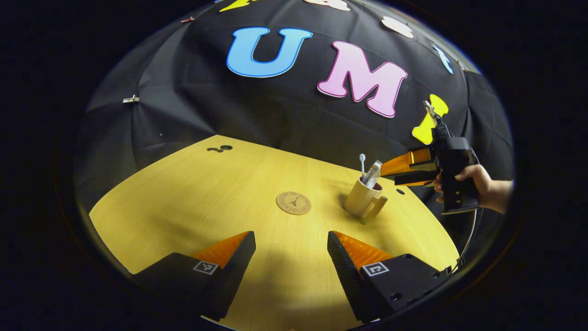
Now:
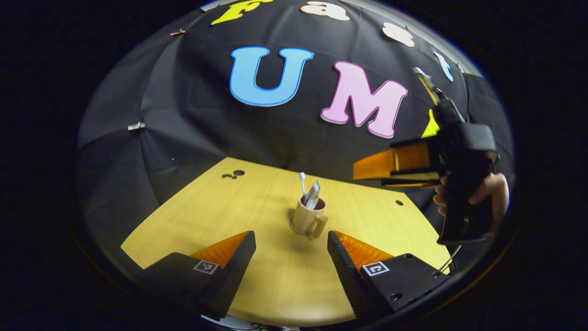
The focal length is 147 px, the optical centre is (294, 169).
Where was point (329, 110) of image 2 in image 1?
[326, 83]
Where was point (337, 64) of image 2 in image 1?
[335, 43]
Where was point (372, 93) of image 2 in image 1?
[371, 71]
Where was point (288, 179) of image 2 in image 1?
[279, 158]
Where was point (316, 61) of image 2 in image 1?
[315, 39]
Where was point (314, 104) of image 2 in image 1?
[311, 77]
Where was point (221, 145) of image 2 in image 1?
[211, 121]
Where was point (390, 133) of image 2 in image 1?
[391, 113]
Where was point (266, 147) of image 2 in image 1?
[257, 123]
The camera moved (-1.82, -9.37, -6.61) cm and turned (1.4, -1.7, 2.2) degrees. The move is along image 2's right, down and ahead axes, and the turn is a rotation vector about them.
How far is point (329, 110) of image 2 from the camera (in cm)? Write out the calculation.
In image 1: (326, 83)
Lens distortion: too large to triangulate
Depth ~ 54.1 cm
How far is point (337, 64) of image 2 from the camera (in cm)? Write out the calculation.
In image 1: (335, 43)
Lens distortion: too large to triangulate
Depth ~ 42.7 cm
